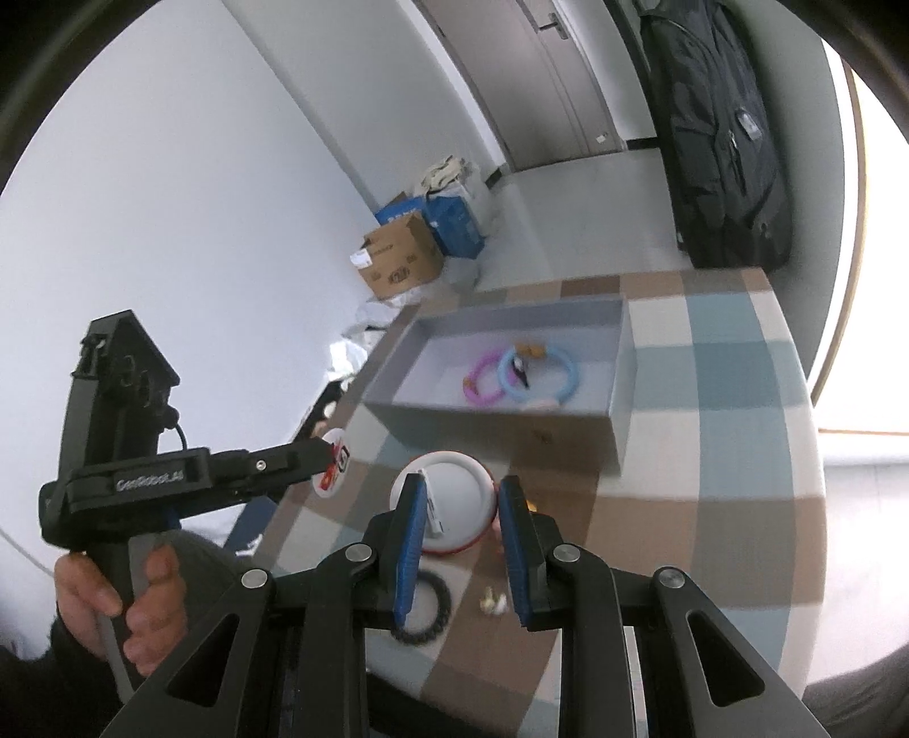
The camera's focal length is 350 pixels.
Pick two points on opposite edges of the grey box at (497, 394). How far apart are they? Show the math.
Actual size: about 11.4 cm
Edges: (493, 459), (505, 304)
Size in the image = sqrt((505 - 493)^2 + (459 - 304)^2) = 155 px
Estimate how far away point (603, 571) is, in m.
0.069
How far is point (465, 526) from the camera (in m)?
0.118
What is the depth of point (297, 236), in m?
1.020
